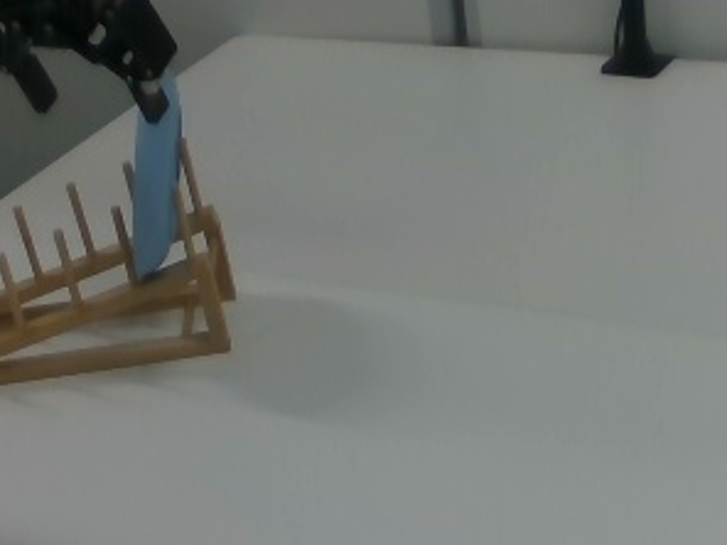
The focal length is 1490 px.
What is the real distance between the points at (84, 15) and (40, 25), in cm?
3.1
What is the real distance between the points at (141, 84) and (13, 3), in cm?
10.0
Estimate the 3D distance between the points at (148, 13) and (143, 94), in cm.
6.1
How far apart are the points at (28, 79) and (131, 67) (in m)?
0.10
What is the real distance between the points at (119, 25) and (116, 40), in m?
0.03
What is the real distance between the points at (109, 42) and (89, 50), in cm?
1.5
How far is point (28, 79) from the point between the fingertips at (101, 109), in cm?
5.2
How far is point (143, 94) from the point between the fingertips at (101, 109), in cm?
5.6
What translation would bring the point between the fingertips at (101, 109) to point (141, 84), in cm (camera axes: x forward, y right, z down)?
-4.8, 3.6, -0.8
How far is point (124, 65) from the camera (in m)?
0.95
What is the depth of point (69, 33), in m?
0.94
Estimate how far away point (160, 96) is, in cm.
98.2
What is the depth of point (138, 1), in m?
0.93
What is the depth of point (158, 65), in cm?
94.5
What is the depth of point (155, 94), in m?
0.98
